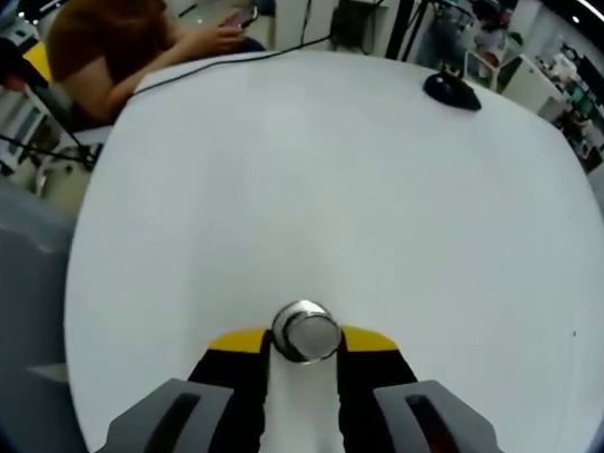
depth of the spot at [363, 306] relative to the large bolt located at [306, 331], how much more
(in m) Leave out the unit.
0.069

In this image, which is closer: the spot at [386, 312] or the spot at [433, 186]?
spot at [386, 312]

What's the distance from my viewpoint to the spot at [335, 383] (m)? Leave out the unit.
0.124

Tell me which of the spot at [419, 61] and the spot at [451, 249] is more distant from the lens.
spot at [419, 61]

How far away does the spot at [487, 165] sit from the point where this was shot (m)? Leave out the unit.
0.216

